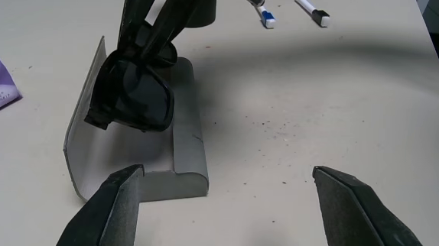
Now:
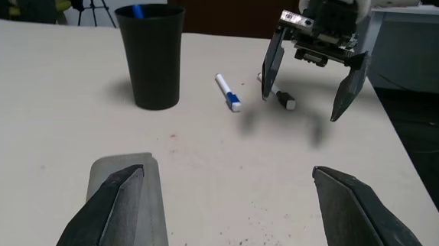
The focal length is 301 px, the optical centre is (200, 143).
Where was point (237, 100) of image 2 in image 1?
[271, 17]
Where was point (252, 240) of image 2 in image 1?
[274, 123]
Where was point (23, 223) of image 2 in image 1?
hidden
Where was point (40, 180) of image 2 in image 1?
hidden
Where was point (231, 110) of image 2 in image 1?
[265, 27]
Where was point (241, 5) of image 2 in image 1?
out of view
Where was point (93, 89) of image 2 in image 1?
hidden
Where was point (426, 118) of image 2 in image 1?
out of view
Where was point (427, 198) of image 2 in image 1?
out of view
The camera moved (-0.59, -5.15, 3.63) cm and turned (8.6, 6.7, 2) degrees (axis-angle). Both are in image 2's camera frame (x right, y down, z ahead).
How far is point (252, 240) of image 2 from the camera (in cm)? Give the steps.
In image 1: (274, 123)
Lens distortion: small
With the camera's turn undone = (274, 123) rotated by (-8.6, -6.7, -2) degrees = (238, 166)
Shift in y = 166 − 240 = -74 px
Pixels from centre = 166 − 143 = 23 px
Depth = (focal length × move down − pixels from centre × move ahead) ÷ shift = (301 × (-5.15) − 23 × 3.63) ÷ (-74) = (-1550.15 − 83.49) ÷ (-74) = -1633.64 ÷ (-74) = 22.1 cm
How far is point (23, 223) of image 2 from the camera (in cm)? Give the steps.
In image 1: hidden, so can't triangulate
Estimated depth ≈ 23.2 cm
